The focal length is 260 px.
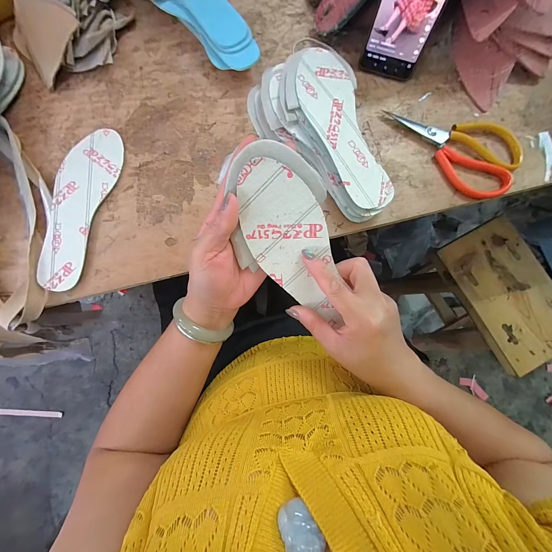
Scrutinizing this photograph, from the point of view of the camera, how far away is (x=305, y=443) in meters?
0.212

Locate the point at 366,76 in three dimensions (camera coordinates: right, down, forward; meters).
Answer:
(0.133, -0.293, 0.382)

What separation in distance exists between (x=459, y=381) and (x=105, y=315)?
1.406 m

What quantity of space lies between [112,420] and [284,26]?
58.1 centimetres

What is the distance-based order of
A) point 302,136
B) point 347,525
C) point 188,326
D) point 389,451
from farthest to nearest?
point 302,136
point 188,326
point 389,451
point 347,525

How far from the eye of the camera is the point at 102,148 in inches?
14.16

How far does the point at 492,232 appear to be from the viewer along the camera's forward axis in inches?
24.28

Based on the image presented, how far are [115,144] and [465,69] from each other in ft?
1.671

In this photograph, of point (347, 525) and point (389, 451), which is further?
point (389, 451)

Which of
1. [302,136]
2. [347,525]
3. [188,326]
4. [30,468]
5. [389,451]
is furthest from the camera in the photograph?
[30,468]

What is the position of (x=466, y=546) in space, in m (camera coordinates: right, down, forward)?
(0.102, 0.146, 0.140)

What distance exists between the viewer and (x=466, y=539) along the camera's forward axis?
0.466 feet

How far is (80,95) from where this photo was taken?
37.9 cm

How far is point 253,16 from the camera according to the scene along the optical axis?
0.396m

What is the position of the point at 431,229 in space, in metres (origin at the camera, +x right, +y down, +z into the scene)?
(0.567, -0.169, 0.950)

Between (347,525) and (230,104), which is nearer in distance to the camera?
(347,525)

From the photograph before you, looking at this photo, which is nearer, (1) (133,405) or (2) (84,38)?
(1) (133,405)

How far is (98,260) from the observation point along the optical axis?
344 millimetres

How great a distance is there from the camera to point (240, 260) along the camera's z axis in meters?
0.252

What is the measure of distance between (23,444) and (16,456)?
5.1 centimetres

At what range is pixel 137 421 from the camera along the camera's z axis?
10.87 inches

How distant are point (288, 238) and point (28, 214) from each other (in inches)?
14.02

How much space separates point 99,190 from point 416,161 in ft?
1.431
